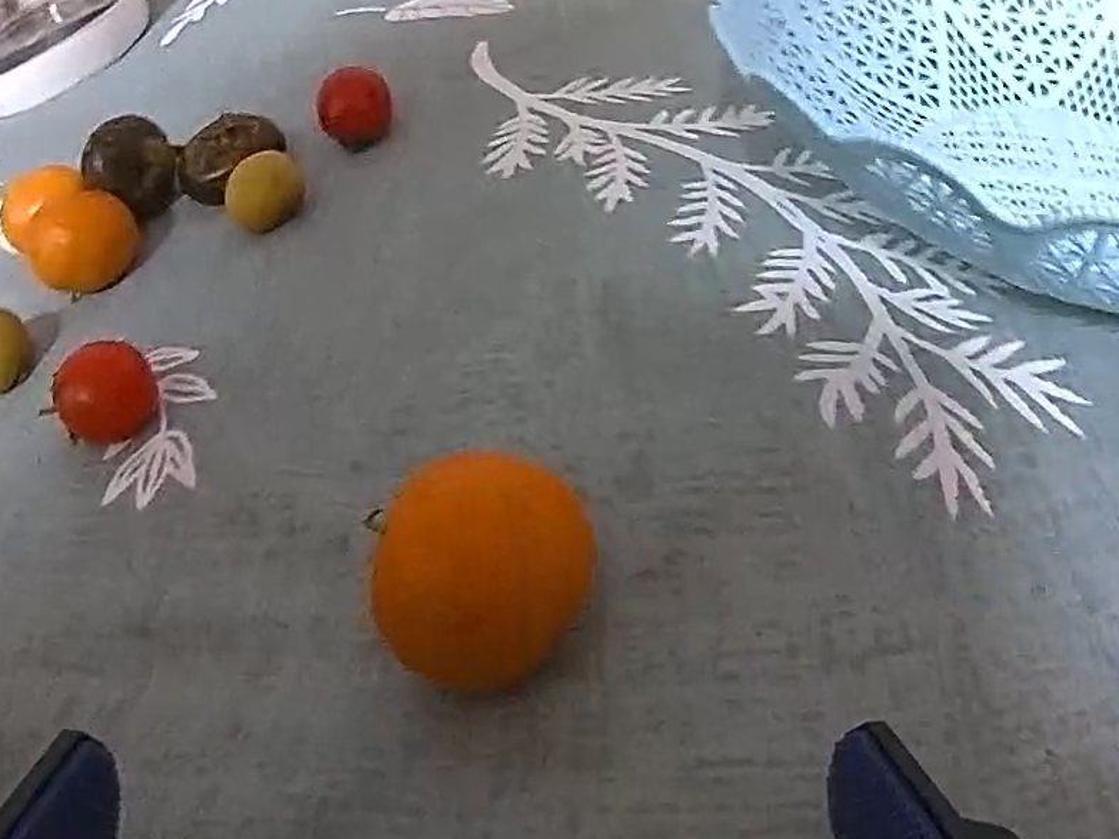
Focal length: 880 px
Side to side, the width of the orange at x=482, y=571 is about 3.6 cm.
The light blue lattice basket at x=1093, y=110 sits 22.5 cm from the camera.
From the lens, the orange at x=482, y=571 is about 13.4 cm away.
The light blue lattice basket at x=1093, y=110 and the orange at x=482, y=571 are 26.9 cm apart.
